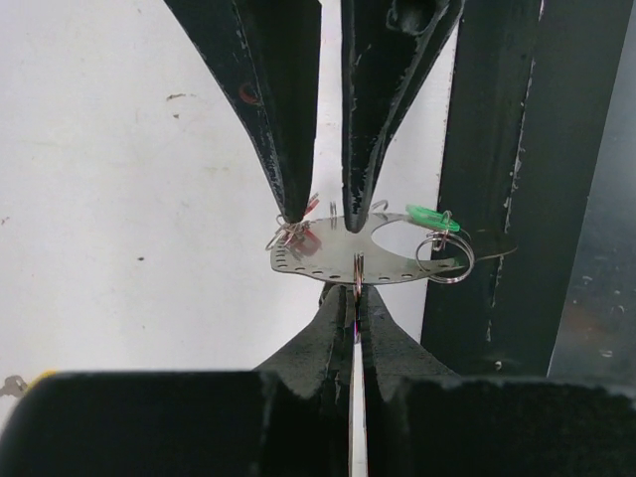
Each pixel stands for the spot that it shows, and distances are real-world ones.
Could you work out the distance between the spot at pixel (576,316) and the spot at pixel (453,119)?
about 8.5 inches
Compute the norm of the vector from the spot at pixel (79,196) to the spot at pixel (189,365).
about 7.7 inches
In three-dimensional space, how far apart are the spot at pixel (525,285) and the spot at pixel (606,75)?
about 7.4 inches
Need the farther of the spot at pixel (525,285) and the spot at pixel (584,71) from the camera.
the spot at pixel (525,285)
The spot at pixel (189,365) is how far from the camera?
about 18.1 inches
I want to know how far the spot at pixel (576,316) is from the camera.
about 14.9 inches
